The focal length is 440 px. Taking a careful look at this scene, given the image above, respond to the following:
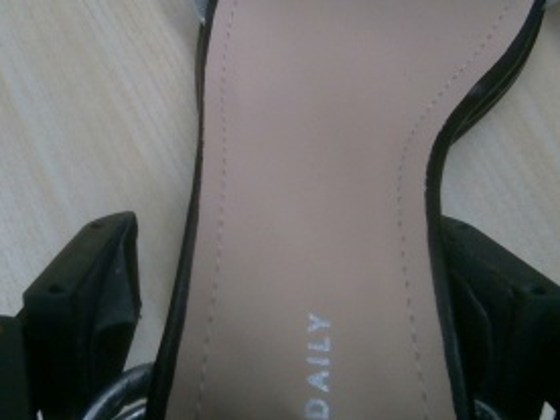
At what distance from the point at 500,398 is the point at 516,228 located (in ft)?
0.22

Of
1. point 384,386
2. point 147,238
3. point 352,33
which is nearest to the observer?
point 384,386

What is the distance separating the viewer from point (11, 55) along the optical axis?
0.13 meters

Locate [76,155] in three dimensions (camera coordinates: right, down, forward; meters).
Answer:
(-0.059, -0.016, 0.122)

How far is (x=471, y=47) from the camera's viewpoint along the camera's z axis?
0.316 feet

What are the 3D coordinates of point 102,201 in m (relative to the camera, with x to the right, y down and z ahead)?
(-0.050, -0.002, 0.120)

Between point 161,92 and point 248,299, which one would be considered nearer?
point 248,299

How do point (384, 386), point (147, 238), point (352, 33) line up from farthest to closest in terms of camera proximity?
point (147, 238), point (352, 33), point (384, 386)

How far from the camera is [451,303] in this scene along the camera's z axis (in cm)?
7.7

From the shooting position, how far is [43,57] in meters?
0.13

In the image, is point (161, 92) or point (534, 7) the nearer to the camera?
point (534, 7)

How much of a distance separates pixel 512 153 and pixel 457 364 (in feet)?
0.25

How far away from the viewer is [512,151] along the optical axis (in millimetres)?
128

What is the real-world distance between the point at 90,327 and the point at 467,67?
88 mm

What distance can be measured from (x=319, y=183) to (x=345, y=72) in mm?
26

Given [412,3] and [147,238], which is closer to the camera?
[412,3]

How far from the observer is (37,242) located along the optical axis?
11.7 centimetres

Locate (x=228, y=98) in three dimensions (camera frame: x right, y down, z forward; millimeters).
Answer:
(-11, -23, 90)

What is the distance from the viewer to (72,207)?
119mm

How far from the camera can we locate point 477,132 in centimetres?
12.8

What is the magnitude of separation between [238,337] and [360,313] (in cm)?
2.1

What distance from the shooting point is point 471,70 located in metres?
0.10
